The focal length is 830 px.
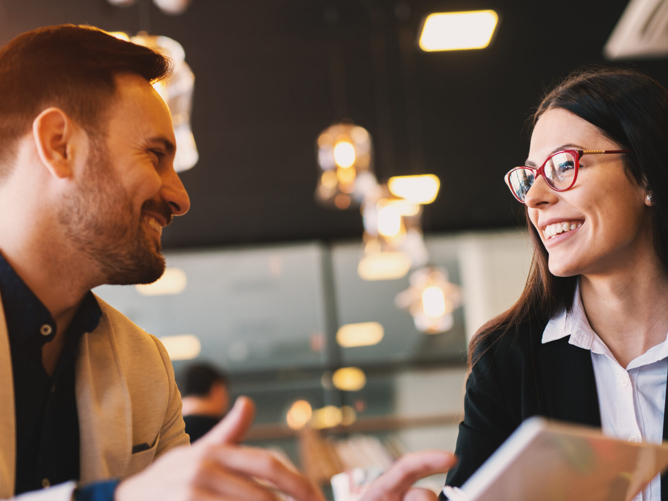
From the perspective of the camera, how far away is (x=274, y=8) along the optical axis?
4025 mm

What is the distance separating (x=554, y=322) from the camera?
5.65 ft

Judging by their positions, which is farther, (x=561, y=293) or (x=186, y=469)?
(x=561, y=293)

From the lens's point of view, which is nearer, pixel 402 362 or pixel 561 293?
pixel 561 293

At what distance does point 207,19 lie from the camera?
407cm

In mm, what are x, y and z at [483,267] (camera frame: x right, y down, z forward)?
(1358, 154, 7436)

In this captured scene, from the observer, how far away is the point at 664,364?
158cm

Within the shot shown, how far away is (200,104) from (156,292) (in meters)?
2.77

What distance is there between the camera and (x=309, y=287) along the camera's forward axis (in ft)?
24.1

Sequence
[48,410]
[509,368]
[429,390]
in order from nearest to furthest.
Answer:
[48,410], [509,368], [429,390]

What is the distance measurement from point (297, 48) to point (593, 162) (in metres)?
2.92

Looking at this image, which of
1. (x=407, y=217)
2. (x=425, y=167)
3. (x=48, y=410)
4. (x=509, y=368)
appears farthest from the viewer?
(x=425, y=167)

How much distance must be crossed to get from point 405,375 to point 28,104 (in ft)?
20.1

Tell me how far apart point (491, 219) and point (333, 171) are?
360cm

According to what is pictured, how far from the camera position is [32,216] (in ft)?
4.36

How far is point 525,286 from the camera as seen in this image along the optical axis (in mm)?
1859

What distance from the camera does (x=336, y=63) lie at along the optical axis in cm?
460

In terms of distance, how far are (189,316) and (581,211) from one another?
232 inches

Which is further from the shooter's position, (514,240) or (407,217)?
(514,240)

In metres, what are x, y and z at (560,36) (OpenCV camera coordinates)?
(1.20, -1.13, 4.40)

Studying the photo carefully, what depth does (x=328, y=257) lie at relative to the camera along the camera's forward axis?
24.2ft

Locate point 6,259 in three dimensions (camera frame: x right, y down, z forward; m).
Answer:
(-0.52, 0.01, 1.32)

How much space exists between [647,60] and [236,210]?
3189 mm
